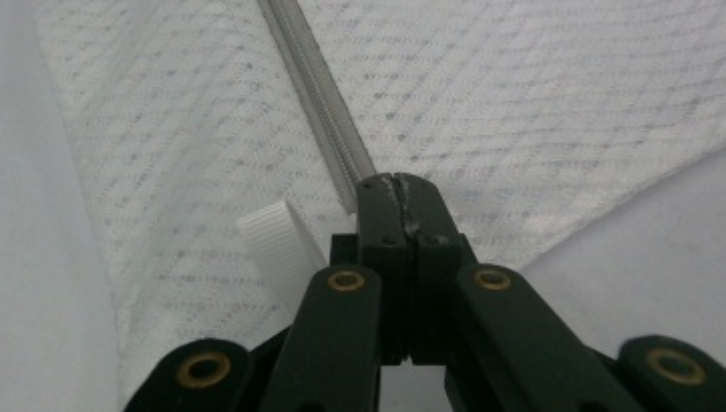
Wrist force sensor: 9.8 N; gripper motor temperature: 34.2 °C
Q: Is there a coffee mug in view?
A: No, there is no coffee mug in view.
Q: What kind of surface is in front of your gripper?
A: It is white fabric with a textured, mesh-like pattern, with a plainer white surface around it.
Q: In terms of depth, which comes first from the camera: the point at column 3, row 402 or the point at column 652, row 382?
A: The point at column 652, row 382.
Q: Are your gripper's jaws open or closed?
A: Closed, or nearly so
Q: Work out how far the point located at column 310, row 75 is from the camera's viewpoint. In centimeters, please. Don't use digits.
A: Fourteen centimetres.
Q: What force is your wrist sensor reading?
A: 9.8 N
